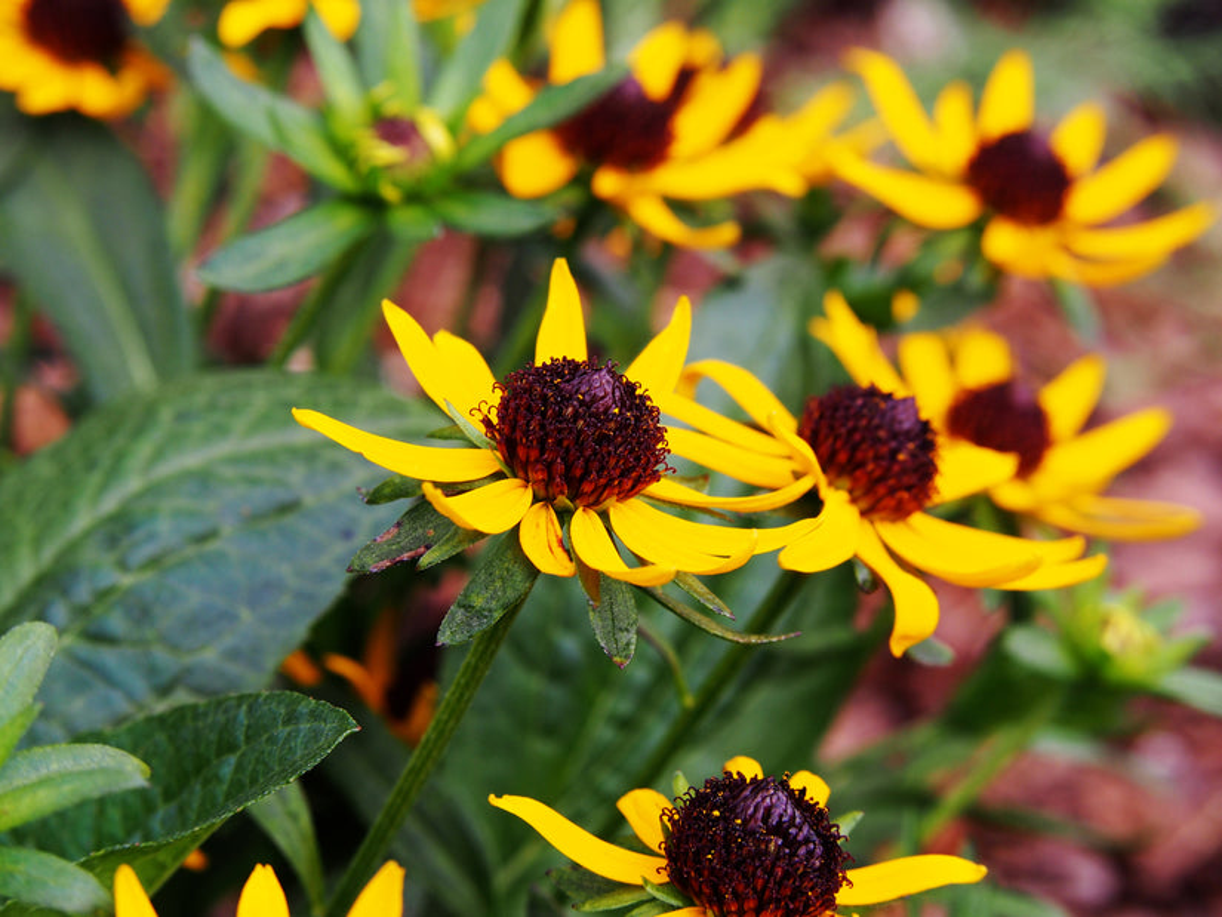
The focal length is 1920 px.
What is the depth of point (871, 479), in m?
0.19
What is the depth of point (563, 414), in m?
0.17
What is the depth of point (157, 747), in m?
0.19
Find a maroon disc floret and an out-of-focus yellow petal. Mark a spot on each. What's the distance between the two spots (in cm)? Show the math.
Maroon disc floret: pixel (578, 431), depth ≈ 17.2 cm
Out-of-focus yellow petal: pixel (584, 843), depth ≈ 17.2 cm
Gap across the image ≈ 3.7 cm
Depth gap = 17.2 − 17.2 = 0.0 cm
Total distance = √(gap across the image² + depth gap²) = √(3.7² + 0.0²) = 3.7 cm
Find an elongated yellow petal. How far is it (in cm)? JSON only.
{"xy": [403, 452], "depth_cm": 17.0}
